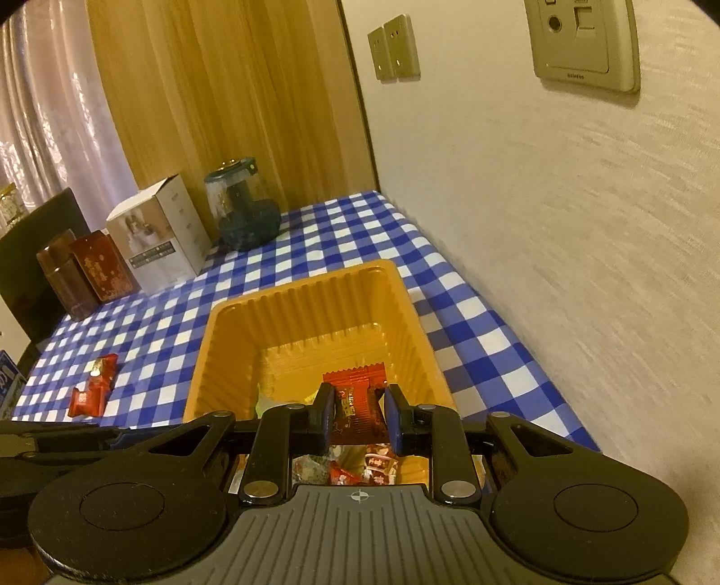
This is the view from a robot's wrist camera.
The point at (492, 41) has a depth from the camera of 18.4 cm.
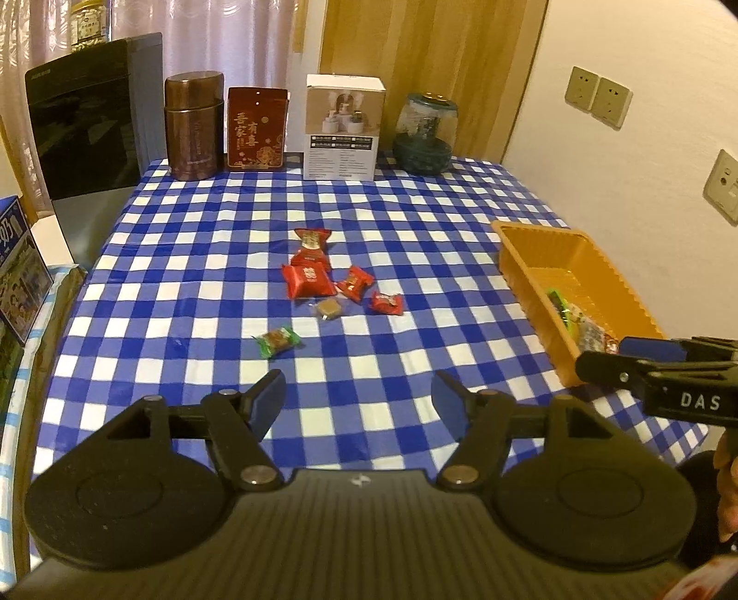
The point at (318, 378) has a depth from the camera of 32.3 cm.
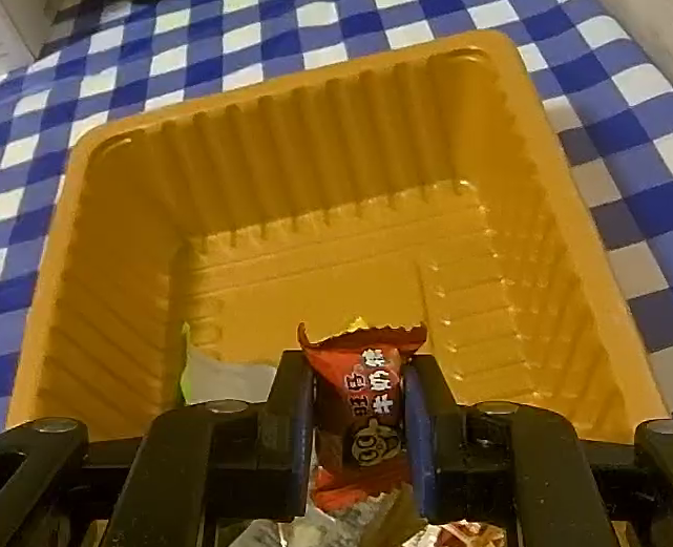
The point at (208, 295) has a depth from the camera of 36.9 cm.
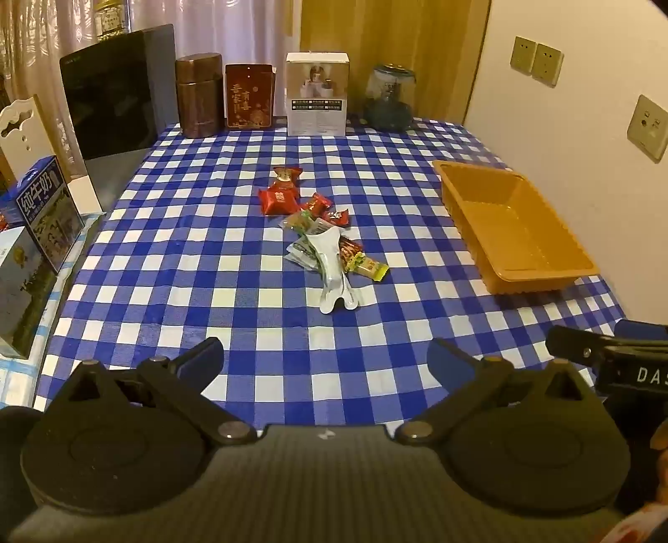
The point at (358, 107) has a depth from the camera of 76.7 cm.
